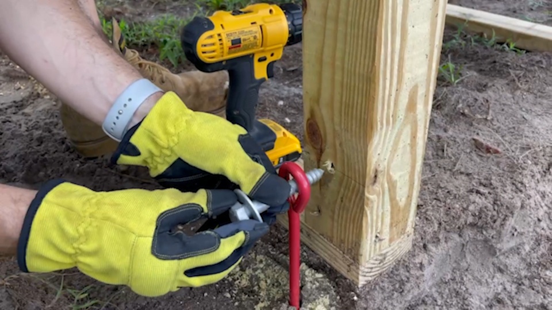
What gripper opening do I need for the drill handle @ (242, 95)? Roughly is fine.
0.04 m
Is the breadth of the white watch @ (127, 107) smaller than 0.01 m? Reply YES or NO.
NO
Camera-to-drill handle @ (242, 95) range? Roughly is fine.
0.94 m
